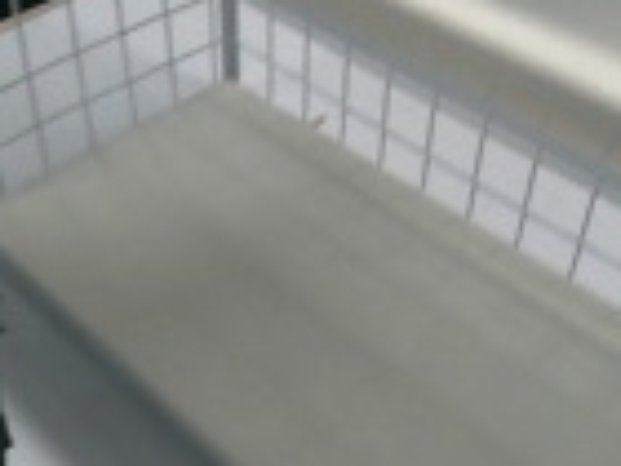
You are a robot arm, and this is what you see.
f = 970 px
Of the surface at (228, 157) and the surface at (388, 414), the more remote from the camera is the surface at (228, 157).
Going straight from the surface at (28, 423) to the surface at (459, 144) covers twenty-four centimetres.
The straight-line distance between the surface at (472, 375) and the surface at (99, 352) is fourteen centimetres.
